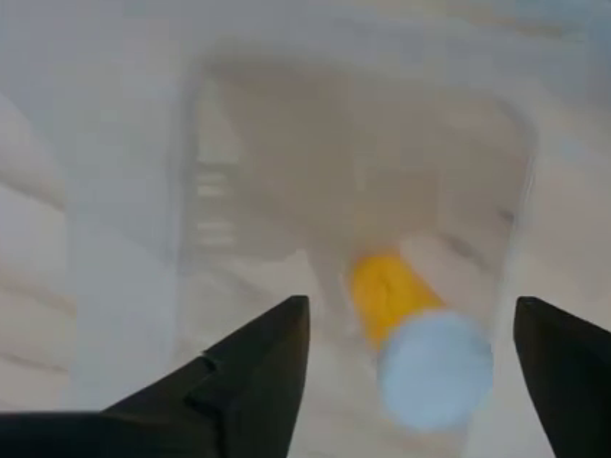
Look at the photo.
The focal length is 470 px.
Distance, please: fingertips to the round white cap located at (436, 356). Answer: About 1.0 cm.
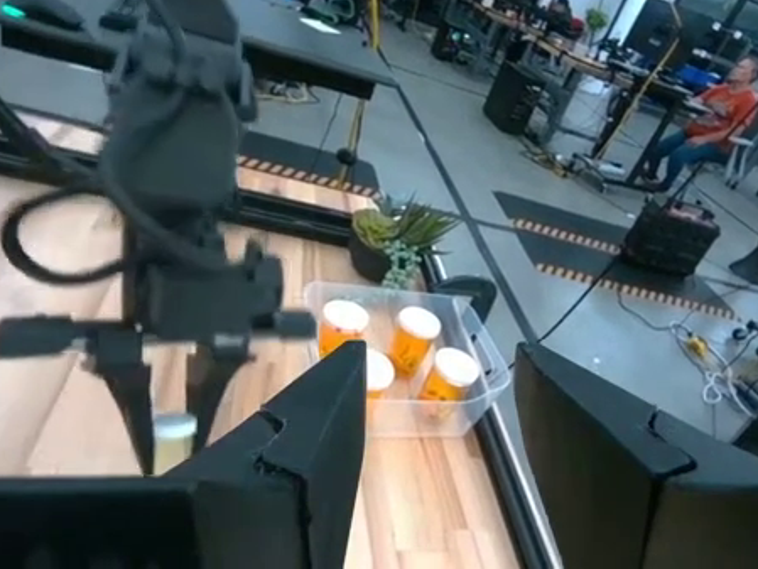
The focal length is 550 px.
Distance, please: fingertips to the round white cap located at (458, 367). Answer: About 44.1 cm.
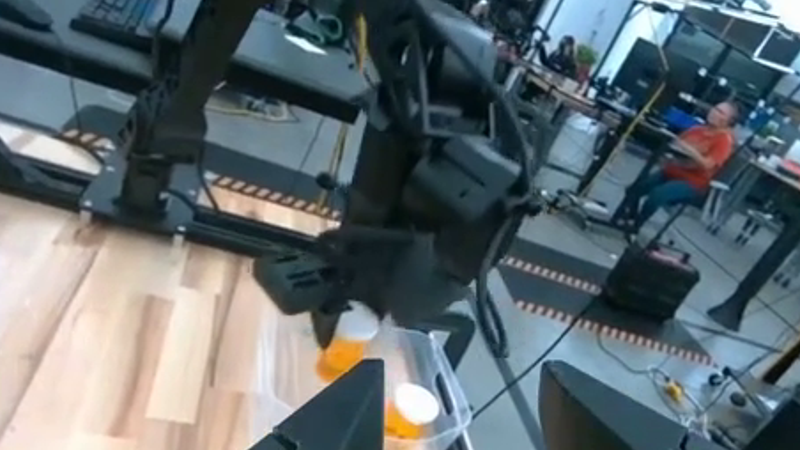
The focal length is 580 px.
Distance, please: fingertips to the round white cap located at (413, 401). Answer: About 45.0 cm.
